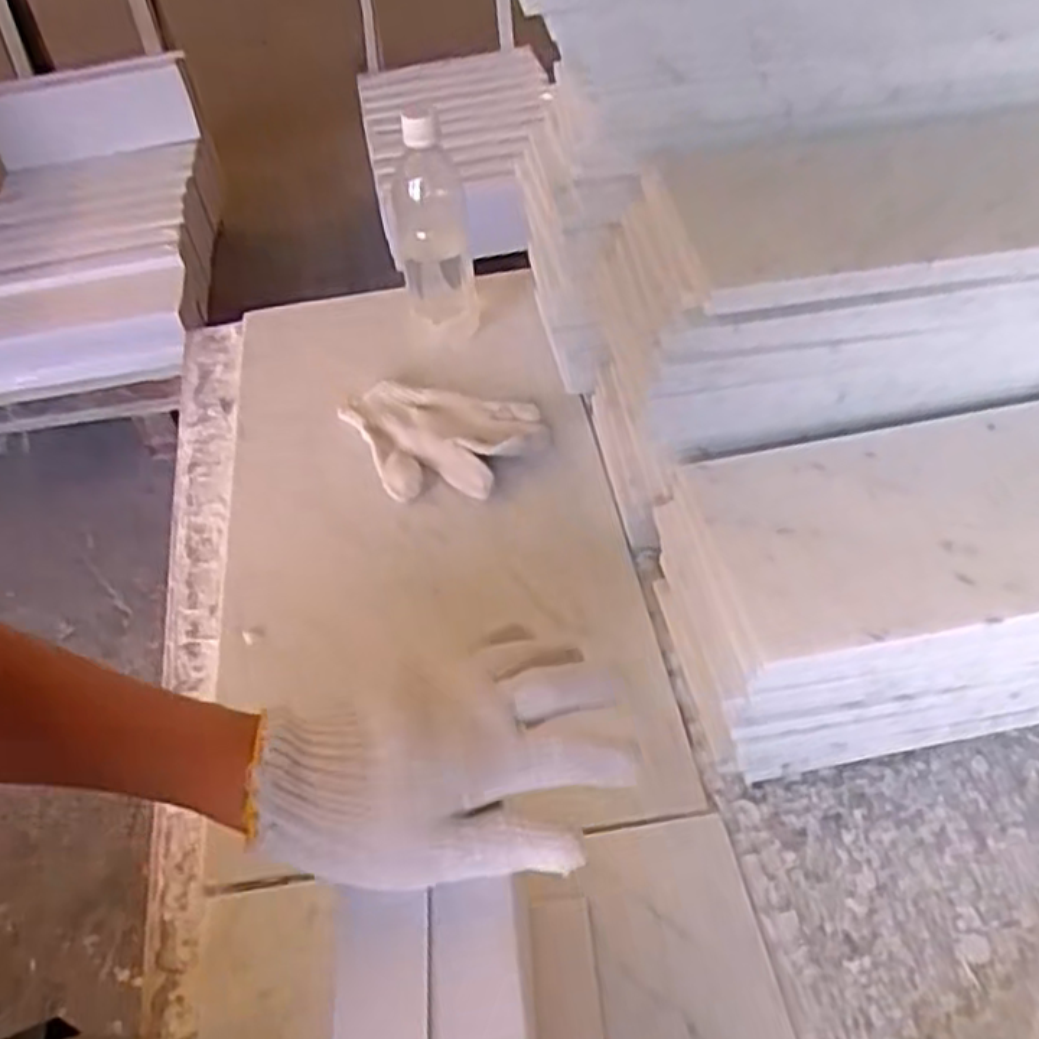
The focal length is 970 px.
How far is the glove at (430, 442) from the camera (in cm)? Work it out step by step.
Endpoints: (337, 409), (547, 441)
Physical size ≈ 17.8 cm
Size in the image = sqrt((547 - 337)^2 + (441 - 409)^2) = 212 px
Depth = focal length * physical size / size in the image = 970 * 17.8 / 212 = 81.4 cm
